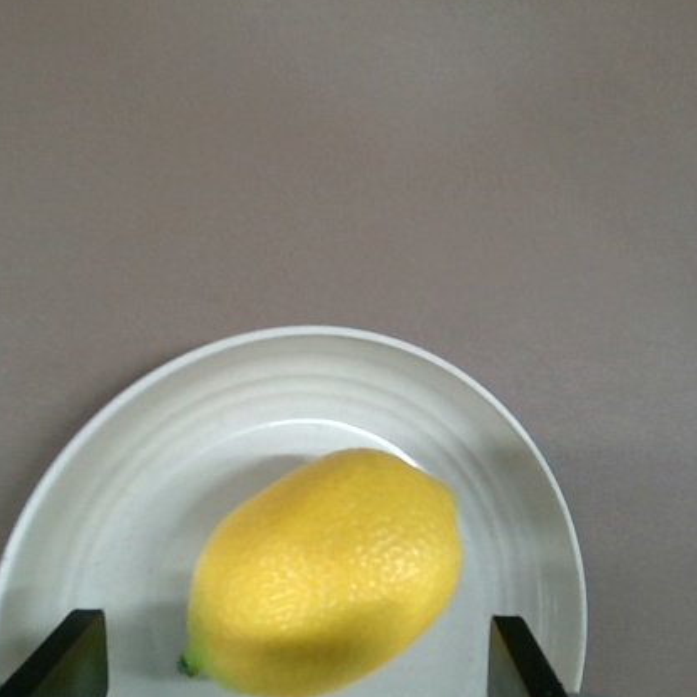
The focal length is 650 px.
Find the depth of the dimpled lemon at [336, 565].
Its depth is about 6.6 inches.
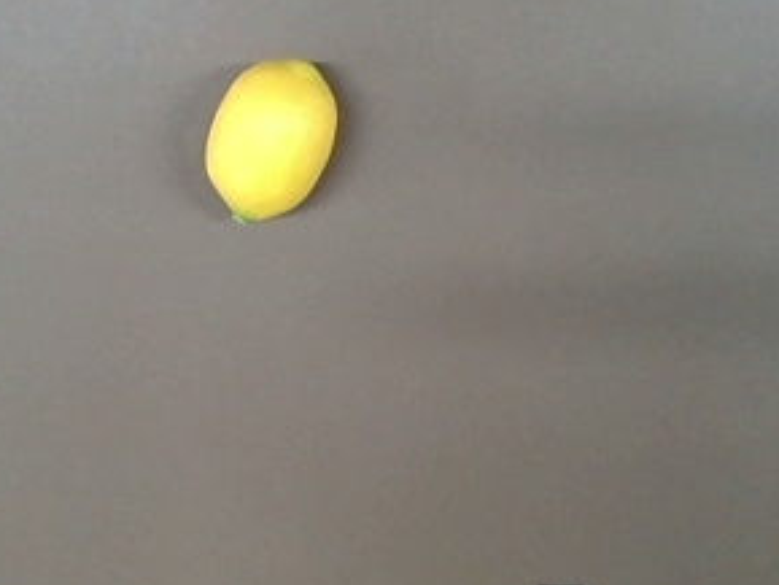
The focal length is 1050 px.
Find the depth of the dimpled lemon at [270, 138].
Its depth is about 20.4 inches.
